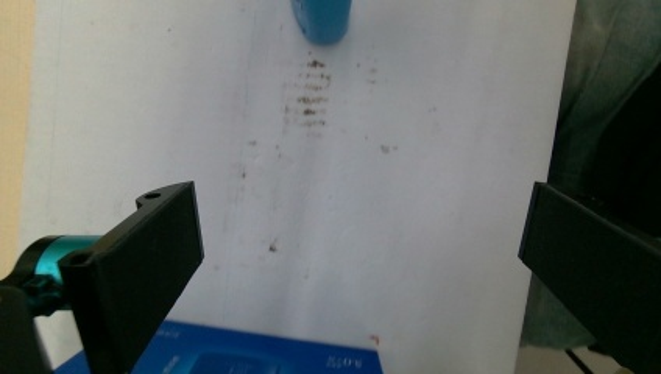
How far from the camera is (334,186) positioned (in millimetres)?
326

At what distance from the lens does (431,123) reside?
0.324 metres

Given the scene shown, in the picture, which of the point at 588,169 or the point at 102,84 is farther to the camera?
the point at 588,169

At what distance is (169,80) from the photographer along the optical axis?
1.044ft

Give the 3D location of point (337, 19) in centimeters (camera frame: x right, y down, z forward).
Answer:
(0.5, -13.5, 27.2)

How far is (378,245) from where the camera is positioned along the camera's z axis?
330 millimetres

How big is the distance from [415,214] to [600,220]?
256mm

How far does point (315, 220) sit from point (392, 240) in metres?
0.077

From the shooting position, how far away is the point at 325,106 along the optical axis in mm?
322

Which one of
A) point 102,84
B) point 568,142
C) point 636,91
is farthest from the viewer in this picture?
point 568,142

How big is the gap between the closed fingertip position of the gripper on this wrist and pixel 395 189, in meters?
0.220

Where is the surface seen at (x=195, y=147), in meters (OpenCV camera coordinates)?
(-0.129, -0.038, 0.322)

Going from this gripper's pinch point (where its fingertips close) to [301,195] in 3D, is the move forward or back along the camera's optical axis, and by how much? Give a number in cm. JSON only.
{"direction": "forward", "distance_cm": 21.3}

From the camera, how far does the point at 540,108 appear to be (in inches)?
12.81

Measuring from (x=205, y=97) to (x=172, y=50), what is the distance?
5.3cm

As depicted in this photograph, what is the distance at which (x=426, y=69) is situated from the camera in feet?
1.054

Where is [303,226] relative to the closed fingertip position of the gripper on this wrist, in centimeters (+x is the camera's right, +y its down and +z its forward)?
(-3.6, 3.1, 21.4)

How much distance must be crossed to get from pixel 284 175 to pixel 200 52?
0.140 m

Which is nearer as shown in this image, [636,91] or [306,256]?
[306,256]

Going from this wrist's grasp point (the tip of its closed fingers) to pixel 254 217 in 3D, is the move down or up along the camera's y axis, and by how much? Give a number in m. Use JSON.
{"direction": "down", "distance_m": 0.022}

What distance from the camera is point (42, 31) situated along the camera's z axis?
314mm

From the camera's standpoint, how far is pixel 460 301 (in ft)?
1.095

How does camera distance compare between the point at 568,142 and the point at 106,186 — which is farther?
the point at 568,142

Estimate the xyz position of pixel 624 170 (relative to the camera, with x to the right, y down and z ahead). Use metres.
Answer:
(0.326, -0.018, 0.372)

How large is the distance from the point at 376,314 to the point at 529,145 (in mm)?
222

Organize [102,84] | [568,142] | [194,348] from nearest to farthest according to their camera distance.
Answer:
[194,348] < [102,84] < [568,142]

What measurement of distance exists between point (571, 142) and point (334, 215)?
32.0cm
